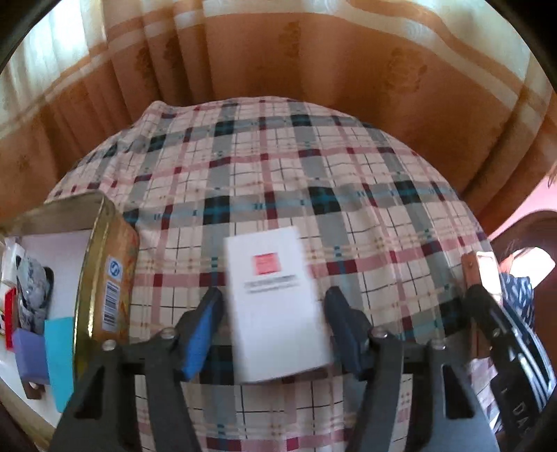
**Question:** Say the depth of the point at (298, 317).
A: 66 millimeters
B: 97 millimeters
C: 45 millimeters
D: 31 millimeters
**Answer:** B

**Question:** Find the depth of the point at (321, 354).
A: 86 millimeters
B: 157 millimeters
C: 47 millimeters
**Answer:** A

**Question:** How much distance separates the camera from the point at (386, 89)?
A: 125 millimeters
B: 224 millimeters
**Answer:** B

**Question:** Along the viewing direction, how far away is the point at (191, 263)?
A: 616 millimeters
B: 63 millimeters
C: 135 millimeters
D: 288 millimeters
**Answer:** C

**Question:** If I'm looking through this camera, how far away is the point at (454, 209)?
A: 68 millimeters
B: 144 millimeters
C: 46 millimeters
D: 99 millimeters
**Answer:** B

**Question:** closer to camera: the point at (346, 78) or the point at (118, 160)?
A: the point at (346, 78)
B: the point at (118, 160)
**Answer:** B

